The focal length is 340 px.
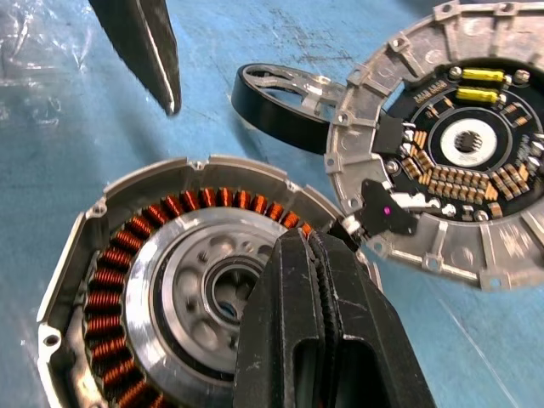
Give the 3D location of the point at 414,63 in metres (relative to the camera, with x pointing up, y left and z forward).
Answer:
(0.048, -0.050, 0.112)

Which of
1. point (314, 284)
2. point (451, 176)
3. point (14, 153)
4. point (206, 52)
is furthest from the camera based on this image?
point (206, 52)

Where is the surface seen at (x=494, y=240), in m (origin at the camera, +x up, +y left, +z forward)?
(-0.010, -0.066, 0.097)

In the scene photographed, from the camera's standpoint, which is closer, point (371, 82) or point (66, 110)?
point (371, 82)

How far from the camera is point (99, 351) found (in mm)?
80

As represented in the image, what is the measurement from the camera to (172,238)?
98 mm

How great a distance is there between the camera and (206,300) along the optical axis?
0.296ft

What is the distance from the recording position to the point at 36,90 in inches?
5.95

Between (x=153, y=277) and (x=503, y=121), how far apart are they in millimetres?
114

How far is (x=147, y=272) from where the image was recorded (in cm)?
9.1

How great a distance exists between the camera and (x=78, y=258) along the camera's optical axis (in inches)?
3.45

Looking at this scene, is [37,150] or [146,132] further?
[146,132]

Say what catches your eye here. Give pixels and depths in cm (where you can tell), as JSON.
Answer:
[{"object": "lid", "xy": [450, 161], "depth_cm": 10.8}, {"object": "spoked rotor", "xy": [280, 98]}]

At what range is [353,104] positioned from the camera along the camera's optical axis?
0.121 metres

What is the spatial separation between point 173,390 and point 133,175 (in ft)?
0.194

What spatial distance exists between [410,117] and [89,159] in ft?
0.414

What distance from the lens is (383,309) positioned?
0.067m

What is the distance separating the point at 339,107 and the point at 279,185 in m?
0.036
